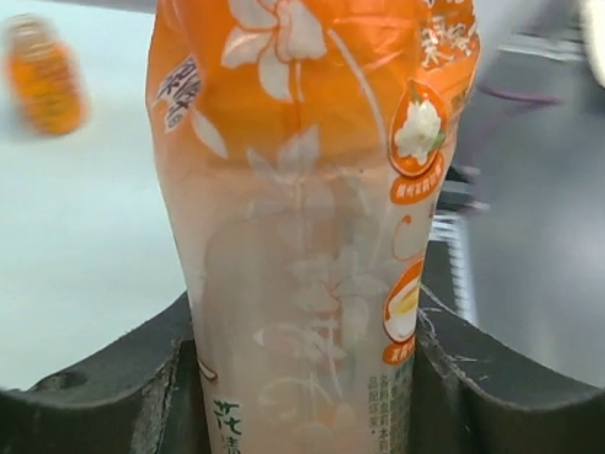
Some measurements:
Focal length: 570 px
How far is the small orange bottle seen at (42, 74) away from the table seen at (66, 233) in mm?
approximately 148 millimeters
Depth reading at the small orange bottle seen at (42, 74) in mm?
approximately 524 millimeters
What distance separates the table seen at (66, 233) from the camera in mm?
approximately 528 millimeters
